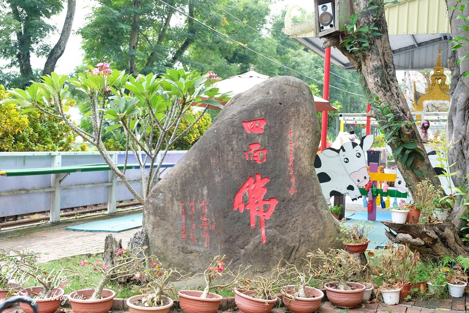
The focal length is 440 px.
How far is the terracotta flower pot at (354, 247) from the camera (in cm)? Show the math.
Endpoints: (342, 243), (370, 241)
Actual size: about 27.9 cm
Size in pixels = sqrt((370 - 342)^2 + (243 - 241)^2) = 28 px
Depth = focal length * actual size / size in pixels = 440 * 27.9 / 28 = 438.4 cm
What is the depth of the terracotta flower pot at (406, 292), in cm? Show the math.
Endpoints: (405, 283), (405, 300)
Actual size: about 16.0 cm
Size in pixels = 300 - 283 = 17 px
Depth = focal length * actual size / size in pixels = 440 * 16.0 / 17 = 414.1 cm
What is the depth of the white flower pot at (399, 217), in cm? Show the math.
Endpoints: (390, 210), (409, 210)
Actual size: about 19.8 cm
Size in pixels = 409 - 390 = 19 px
Depth = focal length * actual size / size in pixels = 440 * 19.8 / 19 = 458.5 cm
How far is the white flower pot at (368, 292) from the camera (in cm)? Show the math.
Endpoints: (369, 283), (366, 301)
Actual size: about 17.2 cm
Size in pixels = sqrt((369 - 366)^2 + (301 - 283)^2) = 18 px
Depth = focal length * actual size / size in pixels = 440 * 17.2 / 18 = 420.4 cm
